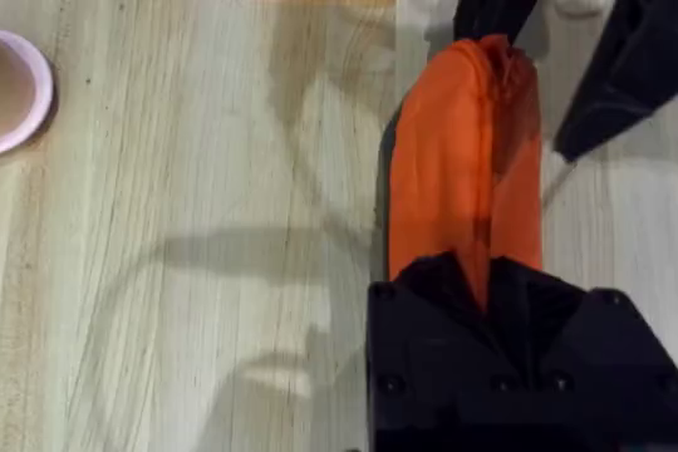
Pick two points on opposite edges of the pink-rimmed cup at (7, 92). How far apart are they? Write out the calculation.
Real size ≈ 7.4 cm
Edge pixels: (7, 30), (7, 151)
Size in the image = 151 - 30 = 121 px
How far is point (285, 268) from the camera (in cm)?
27.3
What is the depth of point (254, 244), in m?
0.274
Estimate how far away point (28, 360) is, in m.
0.259
